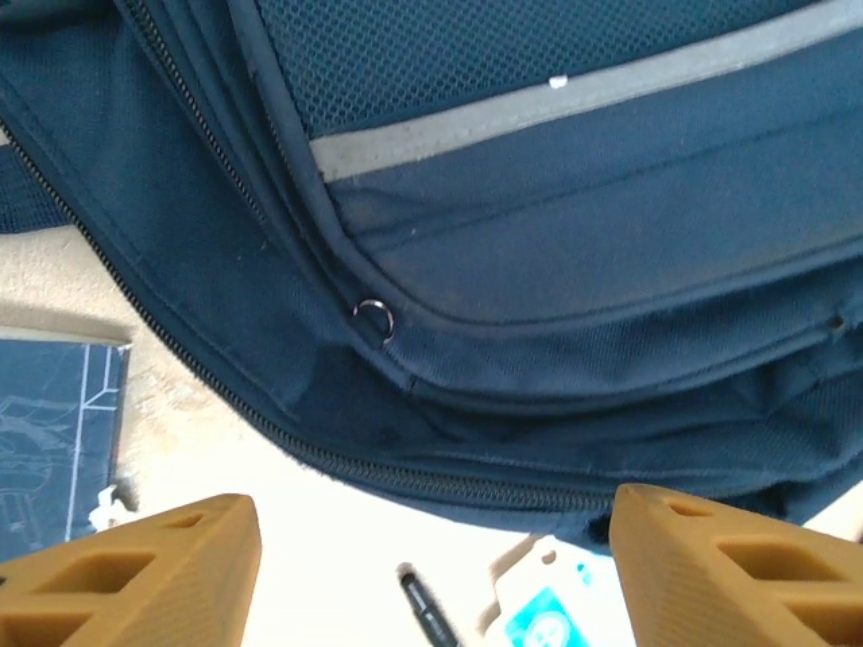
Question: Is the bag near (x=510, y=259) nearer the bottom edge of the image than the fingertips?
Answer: No

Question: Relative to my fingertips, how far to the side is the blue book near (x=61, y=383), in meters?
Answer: Left 0.106m

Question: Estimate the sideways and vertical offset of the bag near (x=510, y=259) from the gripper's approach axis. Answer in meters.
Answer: Right 0.019m; up 0.029m

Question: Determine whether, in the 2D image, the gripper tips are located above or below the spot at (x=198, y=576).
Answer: Above

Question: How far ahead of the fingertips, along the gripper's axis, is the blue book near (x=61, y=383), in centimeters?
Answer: About 5.7cm

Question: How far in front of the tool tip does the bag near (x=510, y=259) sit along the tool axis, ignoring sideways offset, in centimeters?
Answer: About 5.2cm

